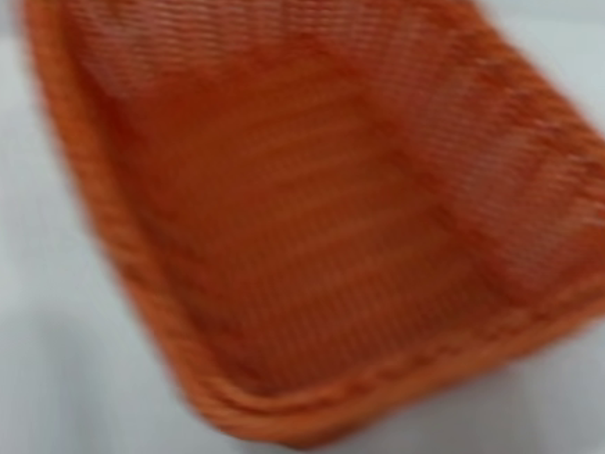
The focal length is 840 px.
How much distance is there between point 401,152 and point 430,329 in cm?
11.7

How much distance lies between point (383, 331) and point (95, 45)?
0.744 ft

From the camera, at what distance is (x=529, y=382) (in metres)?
0.367

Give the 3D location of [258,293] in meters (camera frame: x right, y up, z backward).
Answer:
(-0.021, -0.032, -0.401)

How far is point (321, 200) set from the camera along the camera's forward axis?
439 millimetres

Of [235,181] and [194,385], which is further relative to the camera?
[235,181]

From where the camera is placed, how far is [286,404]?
0.917 feet

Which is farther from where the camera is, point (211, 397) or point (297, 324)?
point (297, 324)

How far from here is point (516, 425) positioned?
0.354 meters

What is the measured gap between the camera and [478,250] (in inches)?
16.45

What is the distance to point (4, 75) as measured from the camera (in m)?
0.504

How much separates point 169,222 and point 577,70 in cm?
27.5

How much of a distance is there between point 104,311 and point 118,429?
0.061m

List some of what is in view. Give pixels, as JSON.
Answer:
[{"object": "orange basket", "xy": [153, 275]}]

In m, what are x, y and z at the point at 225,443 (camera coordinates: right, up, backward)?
(-0.033, -0.093, -0.359)

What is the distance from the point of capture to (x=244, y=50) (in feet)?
1.668

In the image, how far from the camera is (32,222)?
0.433 meters
